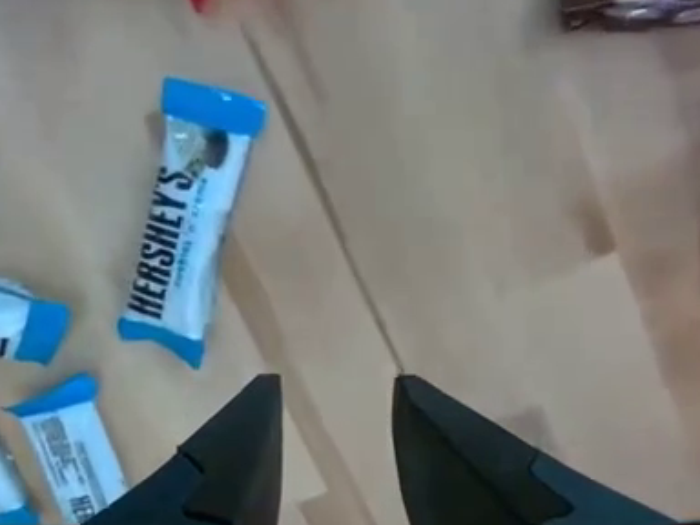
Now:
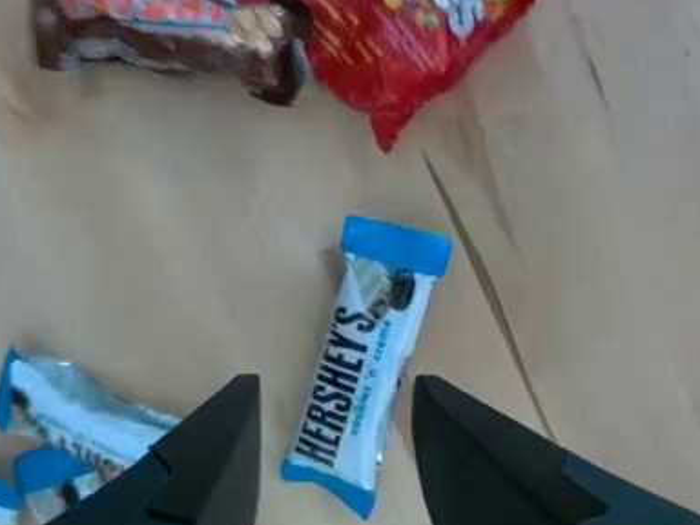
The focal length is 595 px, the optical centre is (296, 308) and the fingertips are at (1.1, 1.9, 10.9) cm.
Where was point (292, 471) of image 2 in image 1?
[129, 328]
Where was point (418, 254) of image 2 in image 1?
[234, 116]
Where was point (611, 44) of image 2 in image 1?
out of view
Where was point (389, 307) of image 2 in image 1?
[204, 165]
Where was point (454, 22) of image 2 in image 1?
out of view
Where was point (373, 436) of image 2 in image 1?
[196, 288]
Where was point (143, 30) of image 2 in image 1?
out of view
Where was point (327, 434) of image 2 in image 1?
[154, 289]
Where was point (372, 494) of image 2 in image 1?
[200, 344]
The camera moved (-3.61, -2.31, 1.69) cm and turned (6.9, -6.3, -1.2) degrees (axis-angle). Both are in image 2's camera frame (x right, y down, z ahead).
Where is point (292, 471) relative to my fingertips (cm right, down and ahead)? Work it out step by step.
Same point in image 1: (129, 328)
Lens distortion: small
Corrected for the turn = (129, 328) rotated by (-6.9, 6.3, 1.2) degrees = (195, 396)
Shift in x = 195 - 292 = -97 px
Pixels from centre = 195 - 296 = -101 px
Depth = (focal length × move right - pixels from centre × move ahead) / shift = (595 × (-3.61) - (-101) × 1.69) / (-97) = (-2147.95 - (-170.69)) / (-97) = -1977.26 / (-97) = 20.4 cm
Right of the camera = (x - centre x) × depth / focal length = (292 - 296) × 20.4 / 595 = -0.1 cm
Down from the camera = (y - centre y) × depth / focal length = (471 - 308) × 20.4 / 595 = 5.6 cm
Offset = (right, down, depth) - fingertips = (-0.1, 5.6, 20.4) - (1.1, 1.9, 10.9) = (-1.2, 3.7, 9.5) cm
Would closing now pinch that exact spot? no
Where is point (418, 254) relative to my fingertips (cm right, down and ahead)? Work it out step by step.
Same point in image 1: (234, 116)
Lens distortion: small
Corrected for the turn = (234, 116) rotated by (-6.9, 6.3, 1.2) degrees = (304, 193)
Shift in x = 304 - 418 = -114 px
Pixels from centre = 304 - 296 = 8 px
Depth = (focal length × move right - pixels from centre × move ahead) / shift = (595 × (-3.61) - 8 × 1.69) / (-114) = (-2147.95 - 13.52) / (-114) = -2161.47 / (-114) = 19.0 cm
Right of the camera = (x - centre x) × depth / focal length = (418 - 296) × 19.0 / 595 = 3.9 cm
Down from the camera = (y - centre y) × depth / focal length = (254 - 308) × 19.0 / 595 = -1.7 cm
Offset = (right, down, depth) - fingertips = (3.9, -1.7, 19.0) - (1.1, 1.9, 10.9) = (2.8, -3.6, 8.1) cm
Would closing now pinch that exact spot? no
